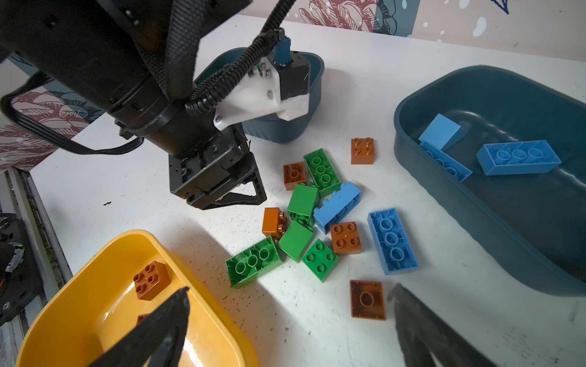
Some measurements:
With x increasing rightward in the image, would sorting the list [the brown lego at x=367, y=298, the green brick at x=259, y=259] by descending x leave it unchanged?
a: yes b: no
a
A lid slides in horizontally and hides the green brick at x=259, y=259 only after hiding the brown lego at x=367, y=298. From which side of the image does it enter: right or left?
a: left b: right
b
